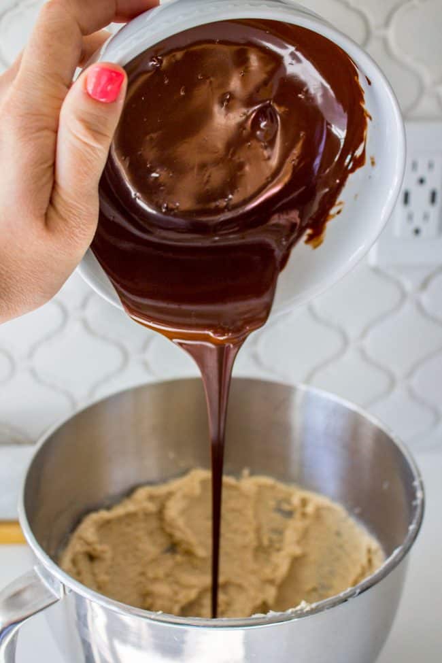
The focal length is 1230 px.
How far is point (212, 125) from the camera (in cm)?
62.1
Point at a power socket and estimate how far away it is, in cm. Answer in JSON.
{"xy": [420, 198], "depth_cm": 81.8}
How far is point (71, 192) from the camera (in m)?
0.597
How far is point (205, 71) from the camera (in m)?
0.606
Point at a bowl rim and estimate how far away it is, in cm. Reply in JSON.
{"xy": [255, 619], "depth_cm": 60.5}
